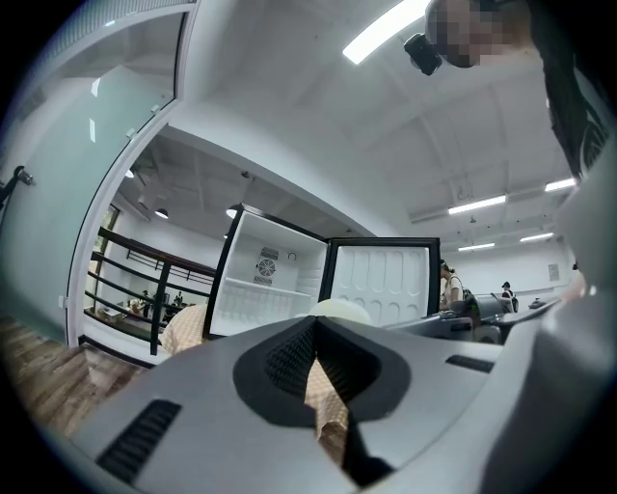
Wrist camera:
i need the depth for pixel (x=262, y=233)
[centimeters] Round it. 63
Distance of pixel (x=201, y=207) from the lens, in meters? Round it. 3.66
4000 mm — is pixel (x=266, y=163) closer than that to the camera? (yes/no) Yes
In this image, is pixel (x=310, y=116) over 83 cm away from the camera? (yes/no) Yes
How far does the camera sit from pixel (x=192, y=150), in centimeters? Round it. 207
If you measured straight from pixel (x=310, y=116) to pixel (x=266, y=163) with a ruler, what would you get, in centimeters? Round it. 149
